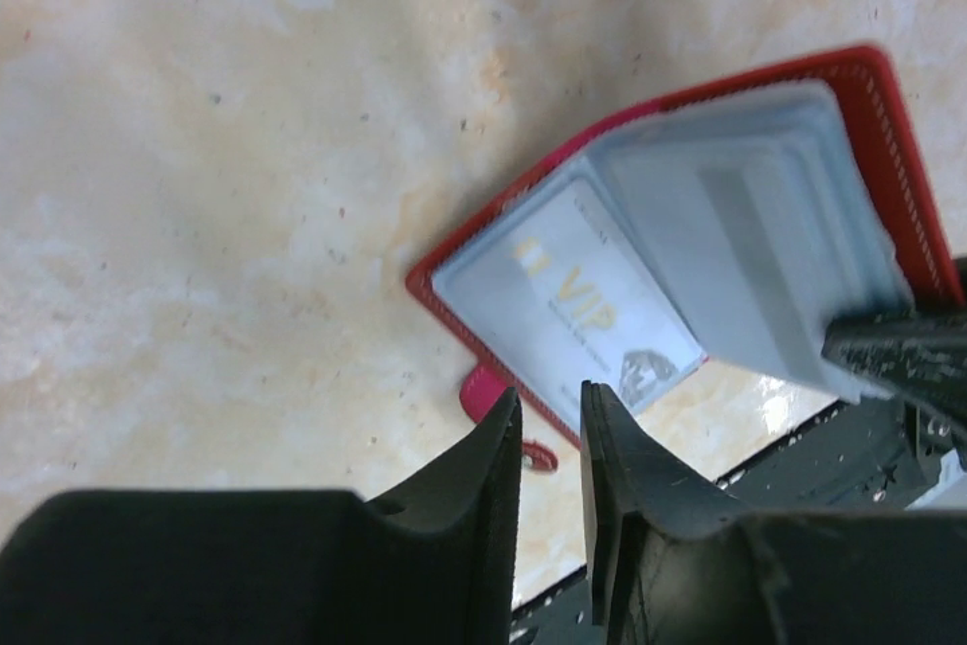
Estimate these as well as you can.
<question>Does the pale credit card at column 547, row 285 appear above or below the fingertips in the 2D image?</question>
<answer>Above</answer>
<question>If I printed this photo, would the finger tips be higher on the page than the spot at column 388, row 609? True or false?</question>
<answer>True</answer>
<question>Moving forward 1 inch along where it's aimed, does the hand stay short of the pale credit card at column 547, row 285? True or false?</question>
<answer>True</answer>
